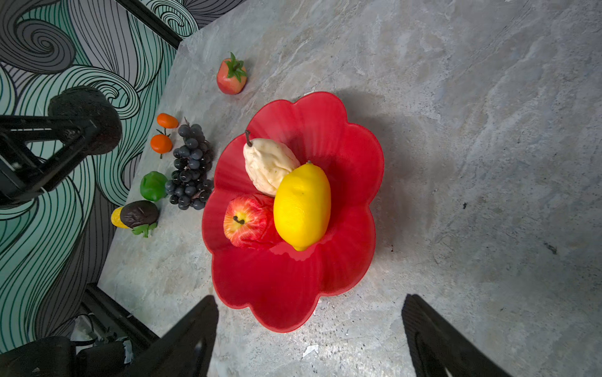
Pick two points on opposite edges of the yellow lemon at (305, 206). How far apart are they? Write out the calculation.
True size ≈ 6.1 cm
Edges: (274, 204), (330, 208)
Size in the image = √((330 - 274)² + (208 - 204)²) = 56 px
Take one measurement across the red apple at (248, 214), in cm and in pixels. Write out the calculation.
True size ≈ 6.0 cm
Edges: (244, 195), (255, 248)
Size in the image = √((255 - 244)² + (248 - 195)²) = 54 px
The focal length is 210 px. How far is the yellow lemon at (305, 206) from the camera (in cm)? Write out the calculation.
Distance = focal length × true size / size in the image = 210 × 6.1 / 56 = 22.9 cm
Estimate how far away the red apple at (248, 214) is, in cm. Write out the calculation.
Distance = focal length × true size / size in the image = 210 × 6.0 / 54 = 23.3 cm
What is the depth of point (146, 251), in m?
0.454
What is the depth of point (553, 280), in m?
0.160
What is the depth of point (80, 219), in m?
0.549
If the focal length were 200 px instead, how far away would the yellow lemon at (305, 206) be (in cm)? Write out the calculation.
Distance = focal length × true size / size in the image = 200 × 6.1 / 56 = 21.8 cm
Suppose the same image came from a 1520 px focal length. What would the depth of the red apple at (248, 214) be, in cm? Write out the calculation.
Distance = focal length × true size / size in the image = 1520 × 6.0 / 54 = 168.9 cm
